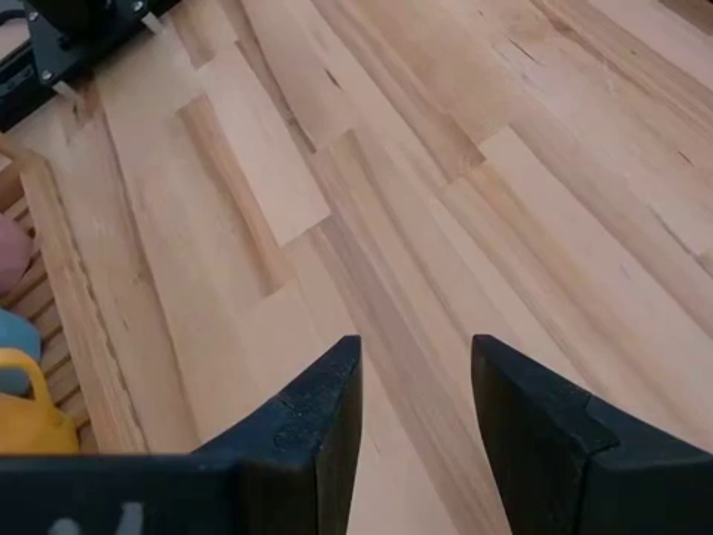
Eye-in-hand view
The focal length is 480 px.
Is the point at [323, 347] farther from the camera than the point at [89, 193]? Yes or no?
No

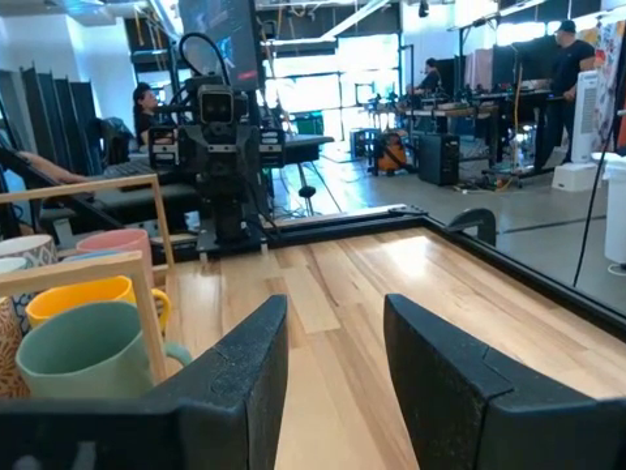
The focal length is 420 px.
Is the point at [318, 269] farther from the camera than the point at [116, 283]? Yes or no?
Yes

